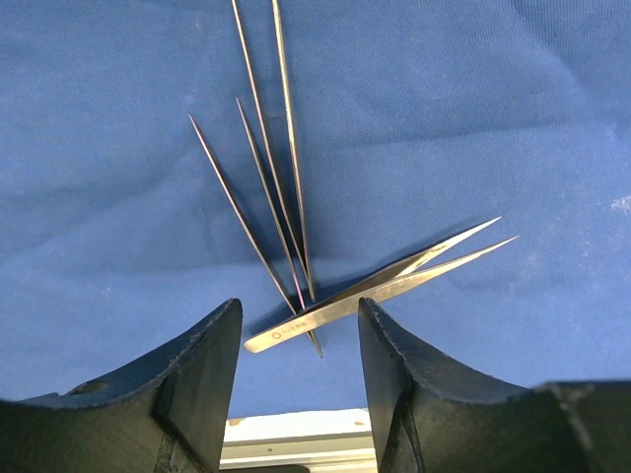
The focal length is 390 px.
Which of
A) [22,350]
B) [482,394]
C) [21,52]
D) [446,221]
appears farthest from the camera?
[22,350]

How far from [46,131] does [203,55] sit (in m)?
0.064

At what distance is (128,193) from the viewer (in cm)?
15.1

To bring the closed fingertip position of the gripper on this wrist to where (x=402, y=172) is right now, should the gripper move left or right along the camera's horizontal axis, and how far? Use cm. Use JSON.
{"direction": "right", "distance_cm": 4.1}

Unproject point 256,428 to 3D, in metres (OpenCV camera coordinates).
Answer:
(-0.043, 0.123, 0.249)

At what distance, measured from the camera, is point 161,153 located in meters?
0.143

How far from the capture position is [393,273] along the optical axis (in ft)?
0.585

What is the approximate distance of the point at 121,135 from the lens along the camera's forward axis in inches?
5.46

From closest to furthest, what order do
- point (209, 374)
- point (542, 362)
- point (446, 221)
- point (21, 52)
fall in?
point (209, 374), point (21, 52), point (446, 221), point (542, 362)

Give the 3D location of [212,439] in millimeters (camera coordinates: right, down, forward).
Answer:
(-29, 54, 102)

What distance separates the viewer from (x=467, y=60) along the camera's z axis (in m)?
0.130

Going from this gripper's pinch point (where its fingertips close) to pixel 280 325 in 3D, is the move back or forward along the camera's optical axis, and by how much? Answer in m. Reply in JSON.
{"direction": "forward", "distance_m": 0.035}

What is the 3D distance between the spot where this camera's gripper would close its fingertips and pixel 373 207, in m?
0.050

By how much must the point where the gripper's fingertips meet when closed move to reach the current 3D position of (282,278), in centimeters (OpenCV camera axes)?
(-1.0, -0.7, 3.0)

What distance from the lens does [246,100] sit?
13.5cm

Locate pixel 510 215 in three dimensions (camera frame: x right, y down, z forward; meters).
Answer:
(0.083, -0.011, 0.168)

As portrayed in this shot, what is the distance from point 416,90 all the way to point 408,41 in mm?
16

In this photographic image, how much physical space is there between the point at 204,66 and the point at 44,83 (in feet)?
0.178

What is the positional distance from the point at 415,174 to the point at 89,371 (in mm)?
195

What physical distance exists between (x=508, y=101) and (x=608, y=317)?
144mm

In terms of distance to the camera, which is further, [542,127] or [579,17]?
[542,127]

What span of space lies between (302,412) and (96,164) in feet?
0.604

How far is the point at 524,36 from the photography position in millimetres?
127

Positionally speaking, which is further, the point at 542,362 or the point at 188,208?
the point at 542,362

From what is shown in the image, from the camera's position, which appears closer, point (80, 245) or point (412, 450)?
point (412, 450)

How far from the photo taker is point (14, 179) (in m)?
0.145

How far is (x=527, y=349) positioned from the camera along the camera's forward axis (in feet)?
0.707
